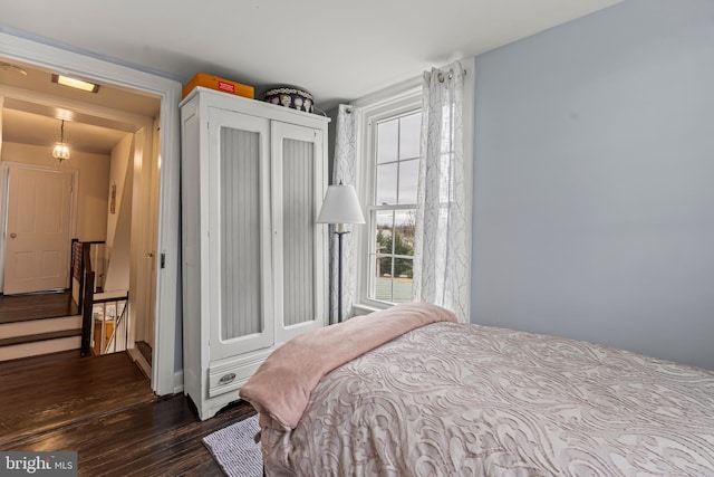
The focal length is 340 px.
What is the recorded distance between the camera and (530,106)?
1959mm

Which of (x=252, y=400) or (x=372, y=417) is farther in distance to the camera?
(x=252, y=400)

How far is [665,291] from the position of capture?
1.53 m

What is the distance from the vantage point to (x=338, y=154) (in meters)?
2.98

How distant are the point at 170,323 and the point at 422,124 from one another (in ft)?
7.73

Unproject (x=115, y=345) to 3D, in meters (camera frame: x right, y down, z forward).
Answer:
(-3.25, 1.44, 4.52)

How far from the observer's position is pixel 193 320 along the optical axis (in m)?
2.33

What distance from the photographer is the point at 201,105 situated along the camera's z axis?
216 centimetres

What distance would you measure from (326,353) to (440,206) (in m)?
1.38

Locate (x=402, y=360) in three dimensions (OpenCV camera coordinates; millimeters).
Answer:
(167, 449, 1241)

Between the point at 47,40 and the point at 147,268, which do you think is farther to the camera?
the point at 147,268

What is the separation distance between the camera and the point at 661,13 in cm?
155

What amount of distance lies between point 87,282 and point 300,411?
360 centimetres

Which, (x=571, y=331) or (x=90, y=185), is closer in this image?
(x=571, y=331)

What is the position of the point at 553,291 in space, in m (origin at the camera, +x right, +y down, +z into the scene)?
(1.09, 0.29, 1.86)

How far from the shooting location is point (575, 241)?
5.85 ft

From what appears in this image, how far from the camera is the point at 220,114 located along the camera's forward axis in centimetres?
224

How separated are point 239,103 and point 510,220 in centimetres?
194

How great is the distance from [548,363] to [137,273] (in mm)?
3822

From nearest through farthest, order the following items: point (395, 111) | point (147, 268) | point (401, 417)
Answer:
point (401, 417)
point (395, 111)
point (147, 268)

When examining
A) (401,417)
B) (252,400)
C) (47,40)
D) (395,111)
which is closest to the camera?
(401,417)

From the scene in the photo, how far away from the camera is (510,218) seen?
2.04 metres

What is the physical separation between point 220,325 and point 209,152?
45.2 inches
